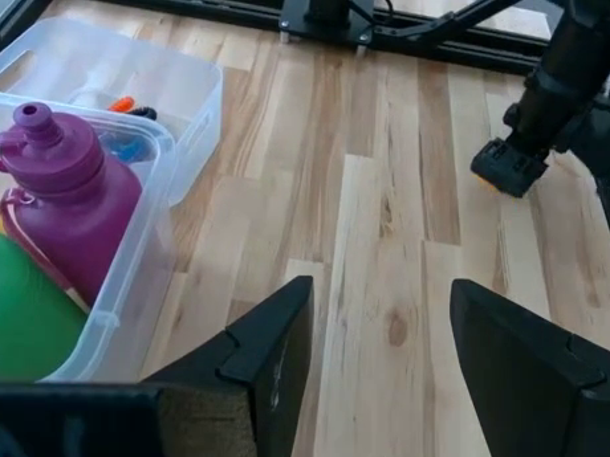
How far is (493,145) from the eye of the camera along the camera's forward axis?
394mm

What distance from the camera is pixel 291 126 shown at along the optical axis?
51.1 cm

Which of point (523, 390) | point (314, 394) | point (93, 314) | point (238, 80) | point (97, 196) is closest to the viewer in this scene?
point (523, 390)

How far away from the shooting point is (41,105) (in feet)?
0.749

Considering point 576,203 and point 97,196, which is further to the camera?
point 576,203

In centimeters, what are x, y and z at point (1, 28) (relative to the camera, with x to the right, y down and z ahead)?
(-35.2, -23.4, 53.2)

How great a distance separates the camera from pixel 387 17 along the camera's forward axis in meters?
0.606

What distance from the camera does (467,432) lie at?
345 millimetres

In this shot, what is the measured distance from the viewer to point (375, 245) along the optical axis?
43.4 cm

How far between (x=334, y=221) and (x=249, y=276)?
0.104 m

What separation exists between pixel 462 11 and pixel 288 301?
586 mm

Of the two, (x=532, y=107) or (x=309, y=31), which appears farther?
(x=309, y=31)

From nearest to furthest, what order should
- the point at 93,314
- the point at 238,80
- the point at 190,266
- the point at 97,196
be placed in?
the point at 93,314 < the point at 97,196 < the point at 190,266 < the point at 238,80

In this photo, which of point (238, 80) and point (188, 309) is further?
point (238, 80)

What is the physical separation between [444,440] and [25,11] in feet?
2.196

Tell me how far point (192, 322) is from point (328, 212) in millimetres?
170

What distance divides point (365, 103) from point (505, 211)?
0.218m

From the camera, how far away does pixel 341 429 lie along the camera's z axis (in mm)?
343

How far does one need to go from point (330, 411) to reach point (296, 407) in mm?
286

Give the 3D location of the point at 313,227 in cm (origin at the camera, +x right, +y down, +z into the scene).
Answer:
(1.0, -0.1, 44.1)

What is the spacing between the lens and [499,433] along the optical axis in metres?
0.078

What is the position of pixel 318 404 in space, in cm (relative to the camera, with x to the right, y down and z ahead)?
(1.2, 14.4, 35.2)

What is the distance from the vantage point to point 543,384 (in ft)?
0.206
